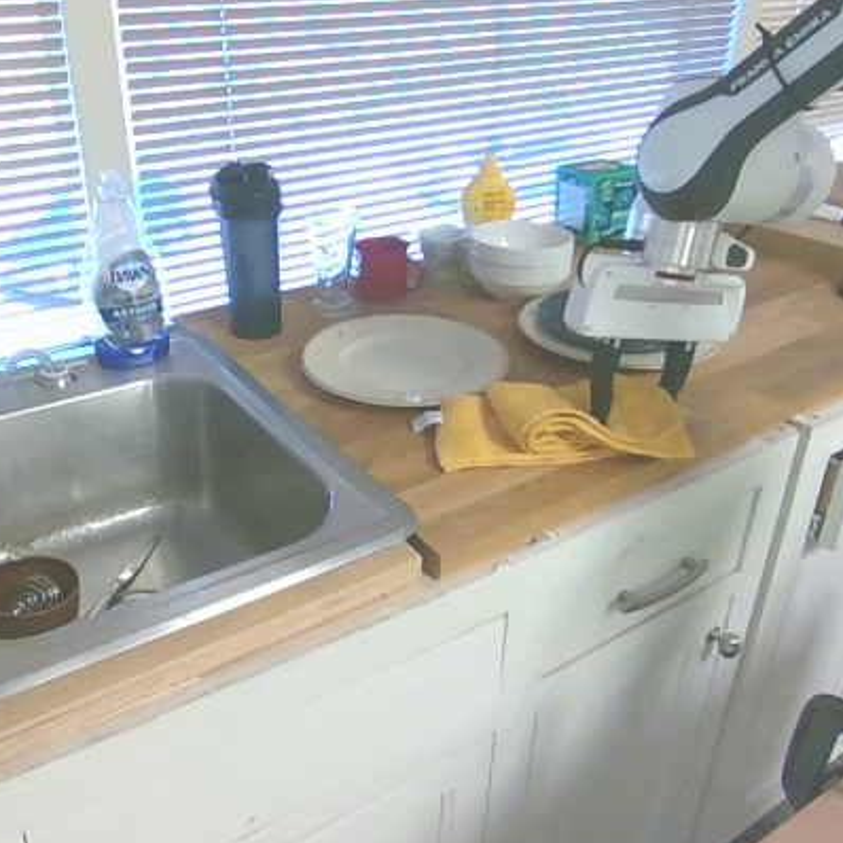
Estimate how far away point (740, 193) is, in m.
0.689
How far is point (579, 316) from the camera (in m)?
0.824
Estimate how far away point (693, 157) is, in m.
0.675
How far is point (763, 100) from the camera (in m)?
0.634
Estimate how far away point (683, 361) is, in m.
0.883
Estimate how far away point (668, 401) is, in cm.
89.8
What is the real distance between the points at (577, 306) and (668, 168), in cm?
17.6
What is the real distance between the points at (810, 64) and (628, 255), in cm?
25.6
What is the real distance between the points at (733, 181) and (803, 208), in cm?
10.3
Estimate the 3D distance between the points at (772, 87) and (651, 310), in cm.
26.4
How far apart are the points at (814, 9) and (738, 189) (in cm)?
13.9
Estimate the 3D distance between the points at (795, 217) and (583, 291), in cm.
18.9
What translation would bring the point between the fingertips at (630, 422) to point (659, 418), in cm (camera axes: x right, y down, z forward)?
3.7, -0.4, 1.2
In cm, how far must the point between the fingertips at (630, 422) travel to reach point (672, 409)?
4.7
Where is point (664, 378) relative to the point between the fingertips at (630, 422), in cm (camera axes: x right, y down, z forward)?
3.9, -4.7, 0.7
